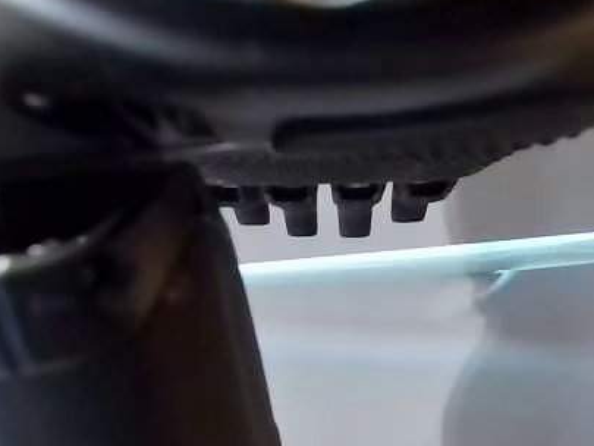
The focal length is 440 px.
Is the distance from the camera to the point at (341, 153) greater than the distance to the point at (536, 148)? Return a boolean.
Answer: false
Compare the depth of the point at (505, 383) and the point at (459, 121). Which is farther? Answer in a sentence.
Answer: That would be the point at (505, 383).
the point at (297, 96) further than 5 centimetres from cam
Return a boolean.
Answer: true
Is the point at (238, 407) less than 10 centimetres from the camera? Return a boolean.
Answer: true
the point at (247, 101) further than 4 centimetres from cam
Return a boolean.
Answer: true
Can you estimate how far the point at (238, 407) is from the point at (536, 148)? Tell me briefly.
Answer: Somewhere around 17.2 centimetres.
